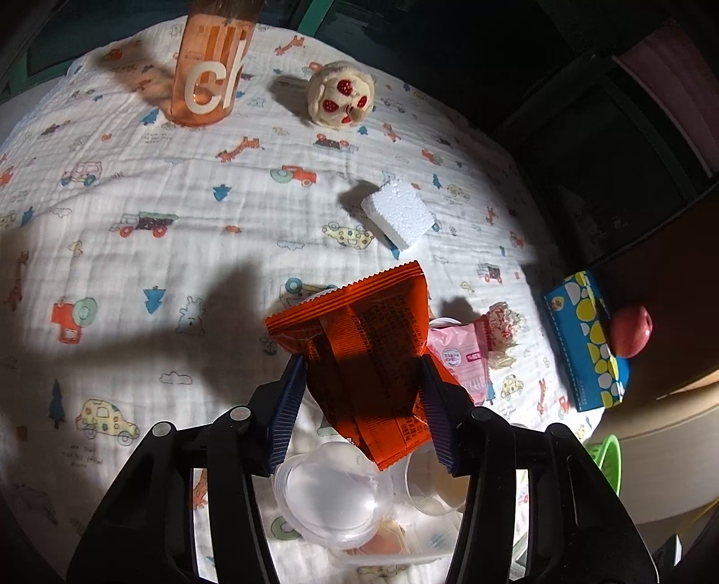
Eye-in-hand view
**Question:** Which sits further from the lens, the spot at pixel <232, 166> or the spot at pixel <417, 57>?
**Answer:** The spot at pixel <417, 57>.

**Question:** Which sits further from the lens, the spot at pixel <323, 525> or the spot at pixel <186, 152>?
**Answer:** The spot at pixel <186, 152>.

**Question:** Which sits further from the lens, the spot at pixel <321, 202> or the spot at pixel <245, 419>?
**Answer:** The spot at pixel <321, 202>.

**Question:** For this image, determine the depth of the spot at pixel <262, 113>. Round it.
**Answer:** ~26 centimeters.

**Question:** If you measured straight from the spot at pixel <262, 113> to the spot at pixel <321, 202> with a ruler, what would you get? Round it.
**Answer:** ~15 centimeters.

